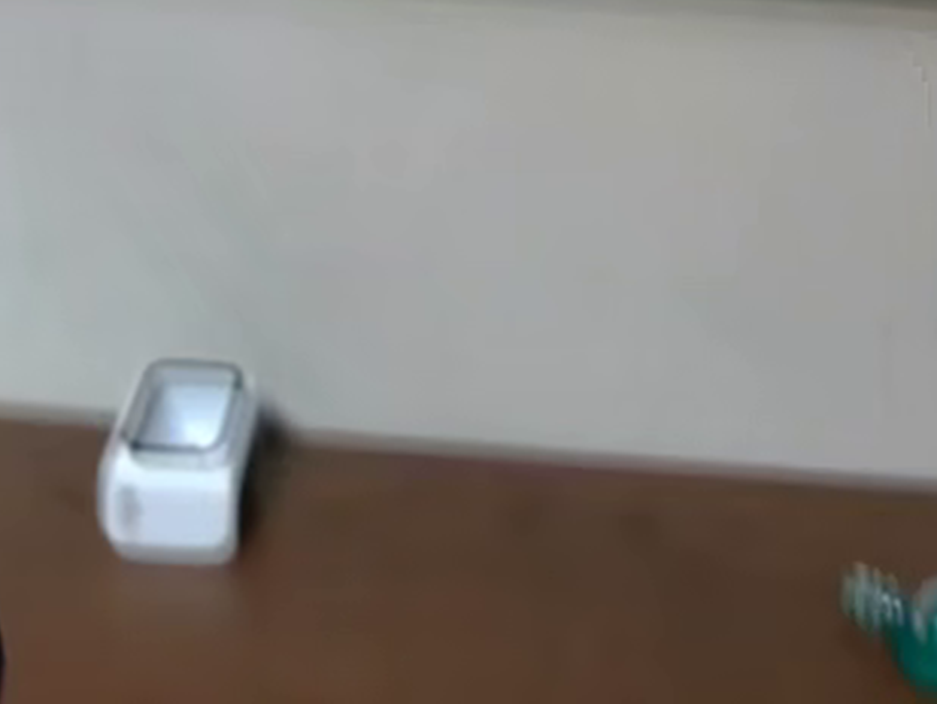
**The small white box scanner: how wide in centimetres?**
9.6 cm

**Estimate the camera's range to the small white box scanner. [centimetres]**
67.9 cm

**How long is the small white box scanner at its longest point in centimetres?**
13.9 cm

